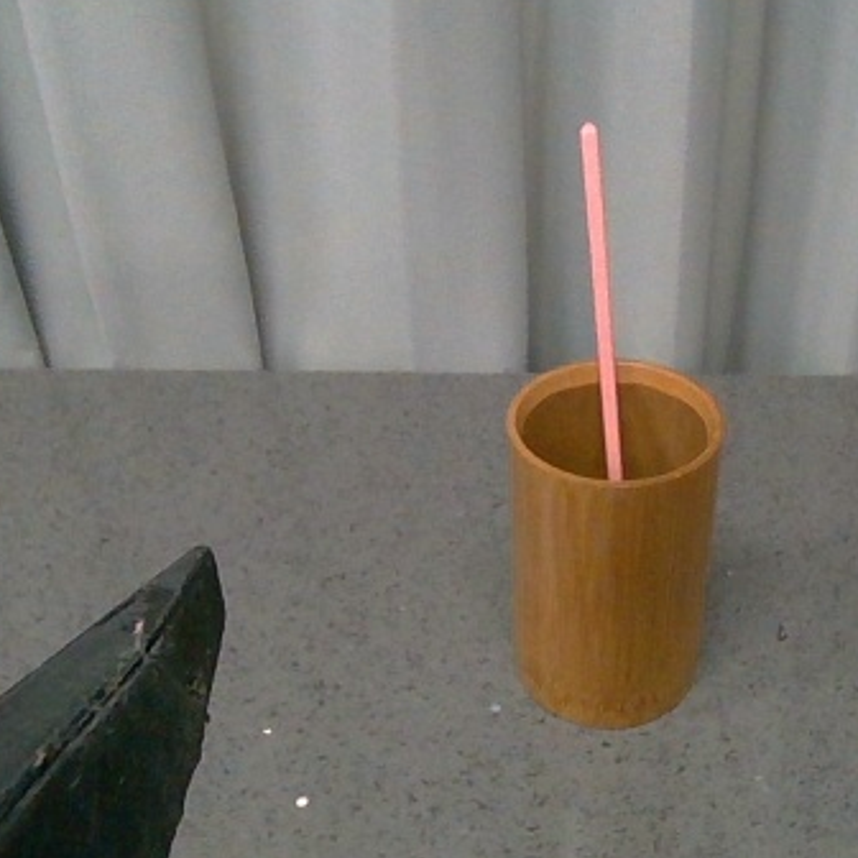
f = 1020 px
<question>What's the approach distance from the fingertips to the chopstick? A rough figure will do.</question>
<answer>29 centimeters</answer>
<question>what's the forward distance to the holder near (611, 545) from the fingertips along the tool axis
A rough figure will do.</question>
<answer>20 centimeters</answer>
